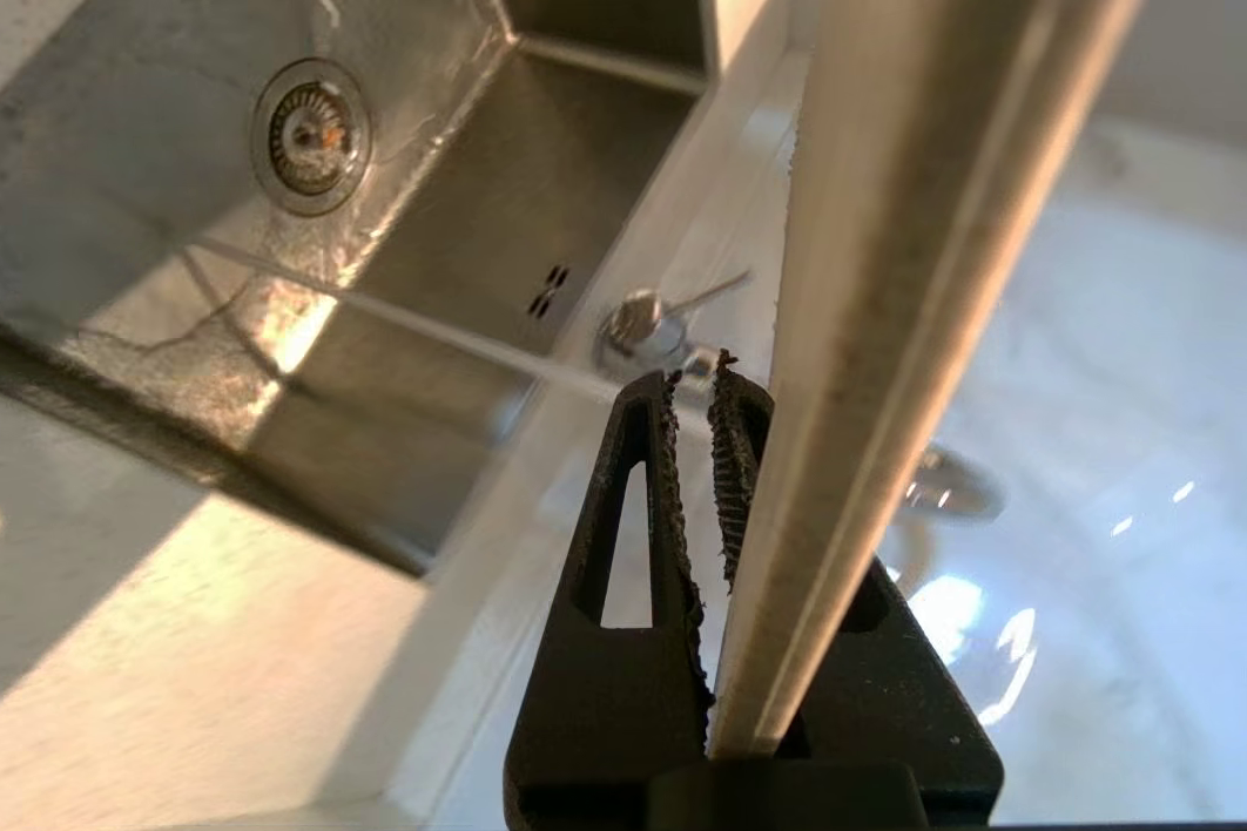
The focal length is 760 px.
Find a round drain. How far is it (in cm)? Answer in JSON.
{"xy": [312, 127], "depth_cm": 52.5}
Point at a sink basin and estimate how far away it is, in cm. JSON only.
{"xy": [308, 406], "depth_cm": 57.8}
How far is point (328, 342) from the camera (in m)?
0.591
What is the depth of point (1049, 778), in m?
0.480
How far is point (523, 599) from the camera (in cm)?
59.5
